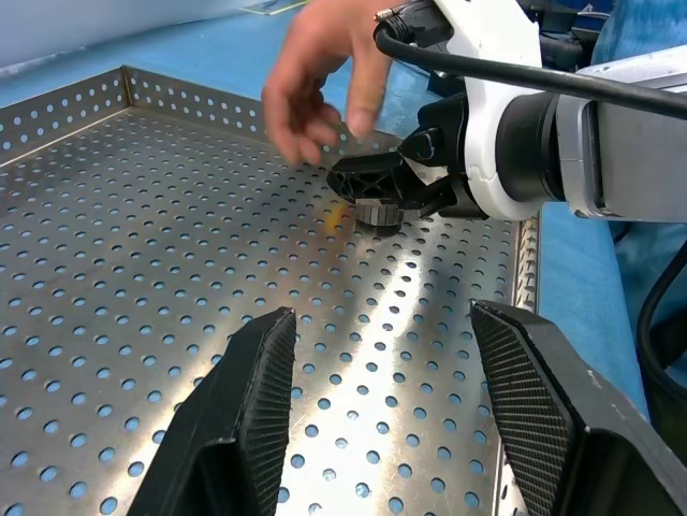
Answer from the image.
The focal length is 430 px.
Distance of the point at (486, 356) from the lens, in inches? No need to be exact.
4 in

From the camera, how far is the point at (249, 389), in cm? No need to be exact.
7 cm

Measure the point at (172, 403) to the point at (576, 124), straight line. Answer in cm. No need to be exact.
20 cm

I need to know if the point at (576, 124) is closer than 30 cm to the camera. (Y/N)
Y

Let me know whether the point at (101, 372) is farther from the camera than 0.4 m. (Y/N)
N

